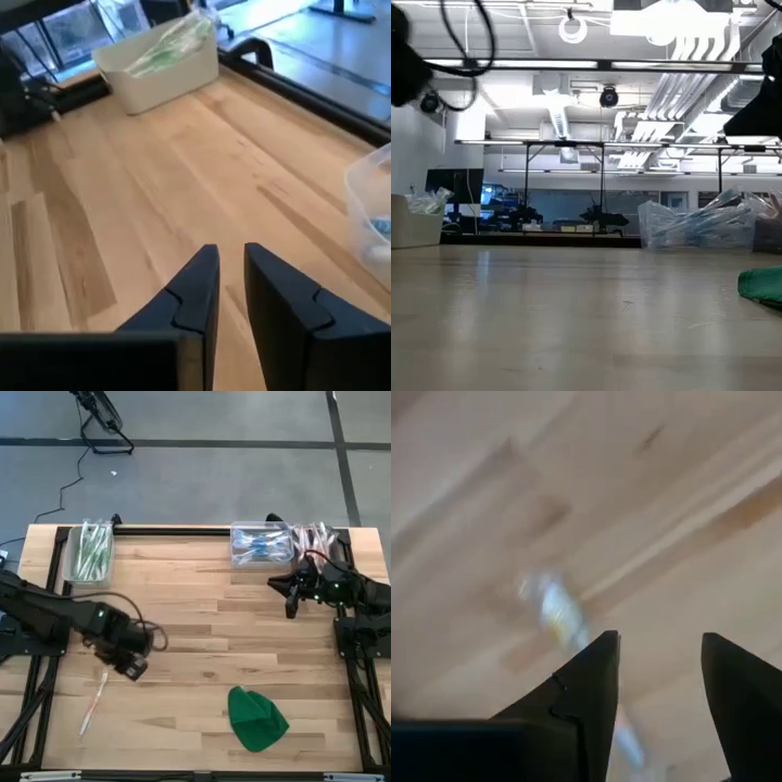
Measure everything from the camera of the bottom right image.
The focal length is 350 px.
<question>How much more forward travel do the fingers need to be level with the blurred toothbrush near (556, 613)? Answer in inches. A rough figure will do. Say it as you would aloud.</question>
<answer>three inches</answer>
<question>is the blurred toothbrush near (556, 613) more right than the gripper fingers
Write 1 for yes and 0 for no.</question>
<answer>0</answer>
